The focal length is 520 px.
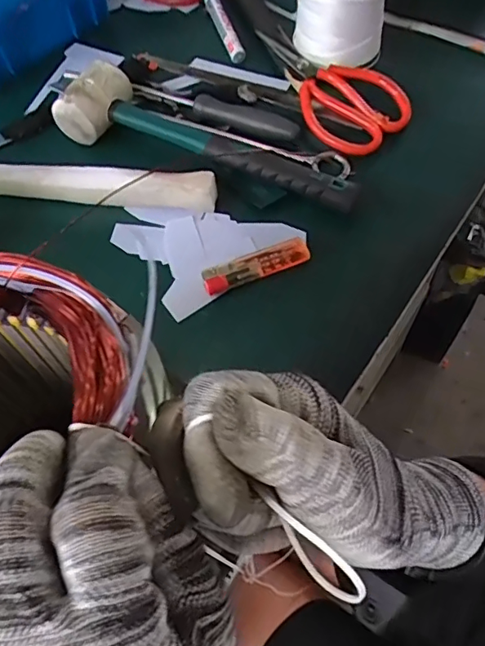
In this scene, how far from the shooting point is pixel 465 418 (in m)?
1.064

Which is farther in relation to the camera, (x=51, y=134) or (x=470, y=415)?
(x=470, y=415)

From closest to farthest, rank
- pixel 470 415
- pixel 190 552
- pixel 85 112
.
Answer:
1. pixel 190 552
2. pixel 85 112
3. pixel 470 415

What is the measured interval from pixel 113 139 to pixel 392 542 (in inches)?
16.74

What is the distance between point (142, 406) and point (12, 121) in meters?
0.414

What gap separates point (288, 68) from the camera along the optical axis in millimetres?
487

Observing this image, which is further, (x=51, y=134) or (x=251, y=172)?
(x=51, y=134)

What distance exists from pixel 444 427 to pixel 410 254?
0.747 m

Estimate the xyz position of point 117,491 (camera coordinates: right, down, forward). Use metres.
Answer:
(-0.035, 0.047, 0.143)

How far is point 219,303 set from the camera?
1.322 feet

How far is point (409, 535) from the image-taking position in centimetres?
19.2

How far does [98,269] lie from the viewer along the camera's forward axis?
0.428m

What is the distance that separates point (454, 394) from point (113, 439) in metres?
1.035

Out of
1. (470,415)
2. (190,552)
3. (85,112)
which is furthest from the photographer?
(470,415)

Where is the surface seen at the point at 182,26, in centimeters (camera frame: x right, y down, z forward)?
(-6.6, -32.7, 57.1)

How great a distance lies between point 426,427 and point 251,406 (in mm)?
991

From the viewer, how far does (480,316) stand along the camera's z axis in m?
1.159

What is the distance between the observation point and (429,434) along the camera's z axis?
1.053m

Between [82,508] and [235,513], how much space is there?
0.158 ft

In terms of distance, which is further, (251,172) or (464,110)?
(464,110)

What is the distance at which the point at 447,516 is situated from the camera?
0.213 meters

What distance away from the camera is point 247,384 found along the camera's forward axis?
175 mm

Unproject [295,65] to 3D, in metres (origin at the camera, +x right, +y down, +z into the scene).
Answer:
(0.049, -0.237, 0.476)
